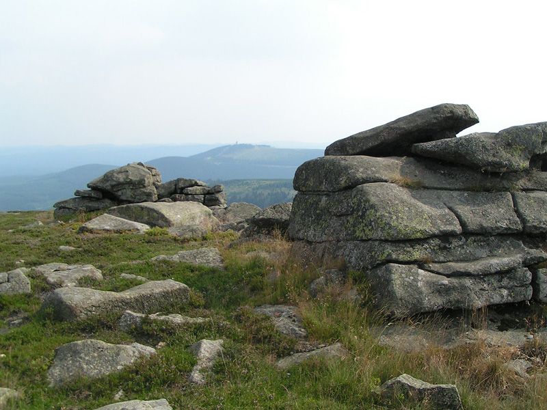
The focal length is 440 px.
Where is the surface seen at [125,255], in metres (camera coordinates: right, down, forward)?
(-6.55, 2.26, 19.34)

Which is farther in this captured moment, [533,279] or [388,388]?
[533,279]

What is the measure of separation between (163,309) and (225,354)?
137 inches

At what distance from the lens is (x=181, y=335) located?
9867 mm

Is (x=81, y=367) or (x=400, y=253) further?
(x=400, y=253)

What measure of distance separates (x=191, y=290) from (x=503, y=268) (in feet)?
28.8

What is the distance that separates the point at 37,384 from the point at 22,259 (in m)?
11.9

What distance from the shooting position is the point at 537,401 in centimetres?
728

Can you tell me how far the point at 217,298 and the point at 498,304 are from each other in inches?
304

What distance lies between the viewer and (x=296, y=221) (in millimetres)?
16406

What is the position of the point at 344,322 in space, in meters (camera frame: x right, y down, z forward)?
(1.67, 2.77, 10.30)

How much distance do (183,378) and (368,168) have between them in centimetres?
934

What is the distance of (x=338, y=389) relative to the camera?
782 centimetres

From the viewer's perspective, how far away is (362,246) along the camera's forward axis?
41.7 ft

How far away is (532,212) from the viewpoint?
1375 centimetres

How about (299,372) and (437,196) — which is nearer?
(299,372)

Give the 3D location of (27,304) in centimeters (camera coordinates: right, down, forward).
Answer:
(-711, 288, 1263)

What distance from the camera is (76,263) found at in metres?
18.1

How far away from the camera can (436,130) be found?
16.5 meters

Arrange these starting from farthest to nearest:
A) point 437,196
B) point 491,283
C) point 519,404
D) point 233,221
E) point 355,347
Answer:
point 233,221, point 437,196, point 491,283, point 355,347, point 519,404

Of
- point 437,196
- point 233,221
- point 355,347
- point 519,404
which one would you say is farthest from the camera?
point 233,221

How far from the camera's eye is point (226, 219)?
3731 centimetres

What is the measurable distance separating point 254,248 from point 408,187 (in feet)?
24.1
